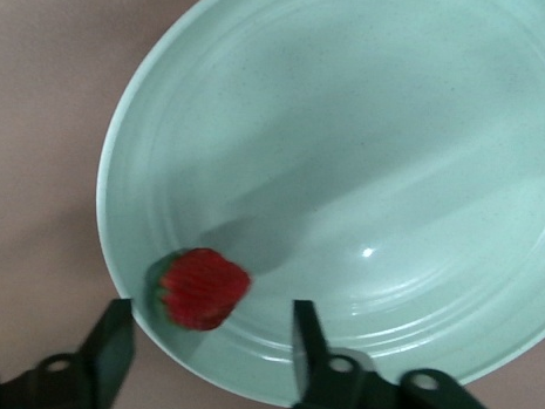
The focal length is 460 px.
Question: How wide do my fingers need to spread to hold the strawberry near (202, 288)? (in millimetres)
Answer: 29mm

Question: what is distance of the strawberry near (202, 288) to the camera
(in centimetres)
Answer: 17cm

